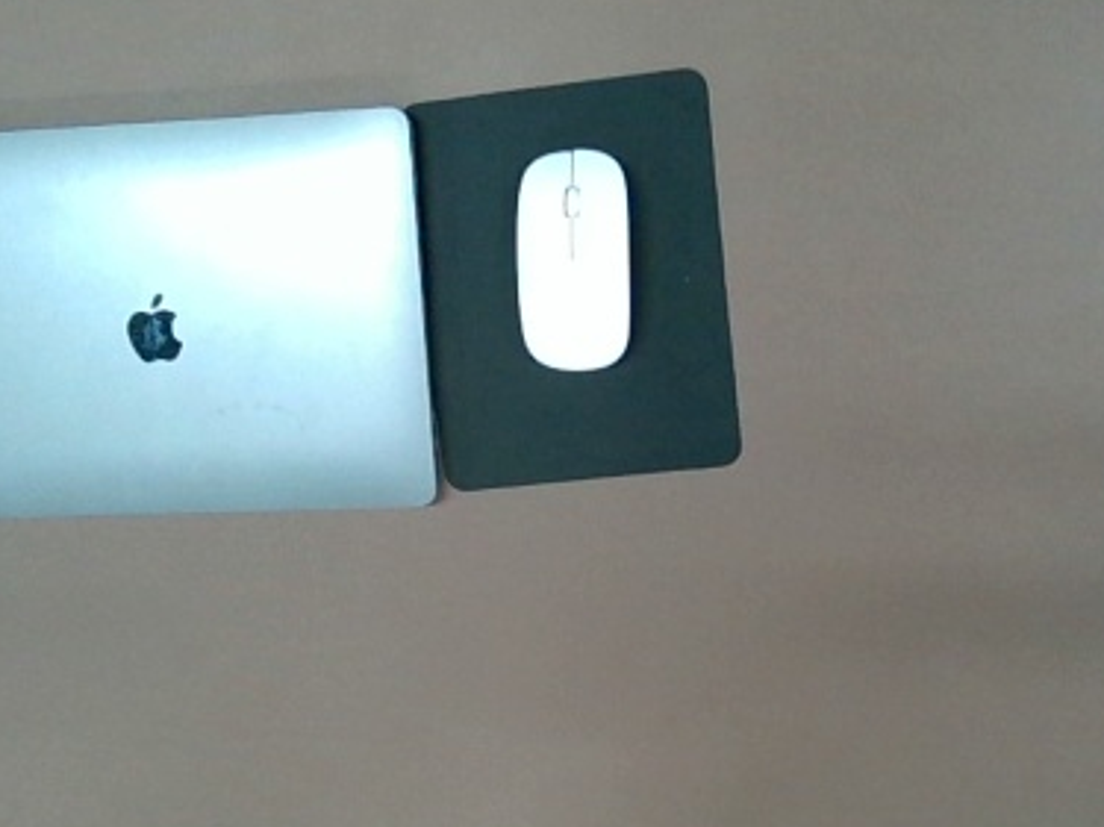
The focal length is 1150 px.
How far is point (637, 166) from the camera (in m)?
0.60
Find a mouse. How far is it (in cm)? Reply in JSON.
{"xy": [575, 195], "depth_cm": 59.1}
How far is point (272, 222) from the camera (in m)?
0.60
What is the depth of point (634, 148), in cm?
59.4
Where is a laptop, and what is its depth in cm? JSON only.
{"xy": [154, 316], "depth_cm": 61.6}
